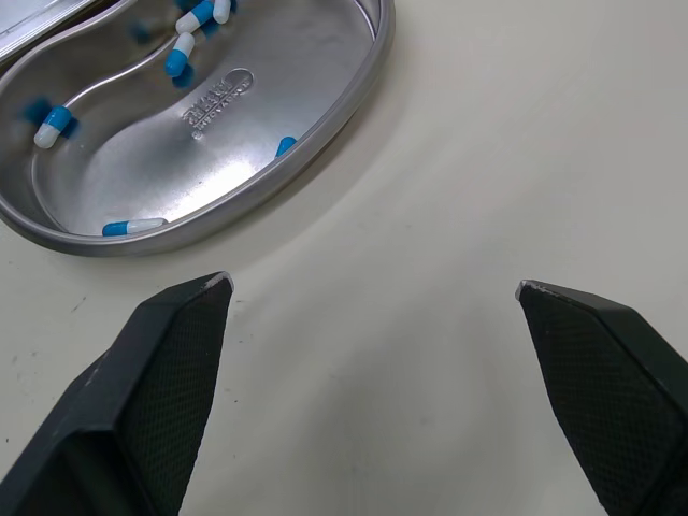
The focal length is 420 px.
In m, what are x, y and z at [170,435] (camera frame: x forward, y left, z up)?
(0.066, 0.028, -0.028)

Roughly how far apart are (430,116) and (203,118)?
0.096 meters

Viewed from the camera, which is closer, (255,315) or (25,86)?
(255,315)

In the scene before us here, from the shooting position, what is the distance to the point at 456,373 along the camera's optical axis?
13.1 cm

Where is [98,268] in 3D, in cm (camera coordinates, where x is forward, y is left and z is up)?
(15.9, 9.4, -0.3)

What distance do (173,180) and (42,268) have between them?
0.197 feet

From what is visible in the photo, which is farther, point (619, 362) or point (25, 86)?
point (25, 86)

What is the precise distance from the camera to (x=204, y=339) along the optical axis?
0.274ft

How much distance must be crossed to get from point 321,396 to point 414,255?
0.058 m

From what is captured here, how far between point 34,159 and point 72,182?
0.77 inches

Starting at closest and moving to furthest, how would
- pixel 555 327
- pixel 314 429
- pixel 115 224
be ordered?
pixel 555 327
pixel 314 429
pixel 115 224

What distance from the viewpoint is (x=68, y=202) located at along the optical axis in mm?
167

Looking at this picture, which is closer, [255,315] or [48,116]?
[255,315]

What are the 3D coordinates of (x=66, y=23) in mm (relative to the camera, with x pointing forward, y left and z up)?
(174, 117, 99)

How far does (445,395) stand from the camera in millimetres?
129

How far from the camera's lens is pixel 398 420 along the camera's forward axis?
0.128m

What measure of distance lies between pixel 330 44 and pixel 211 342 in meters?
0.153

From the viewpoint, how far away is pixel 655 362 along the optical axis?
0.063 meters

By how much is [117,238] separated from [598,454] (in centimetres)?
14.1

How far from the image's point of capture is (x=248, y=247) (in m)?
0.157

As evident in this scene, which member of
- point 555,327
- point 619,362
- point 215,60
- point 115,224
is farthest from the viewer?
point 215,60

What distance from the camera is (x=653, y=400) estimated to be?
0.197 ft

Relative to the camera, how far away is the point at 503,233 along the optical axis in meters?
0.151
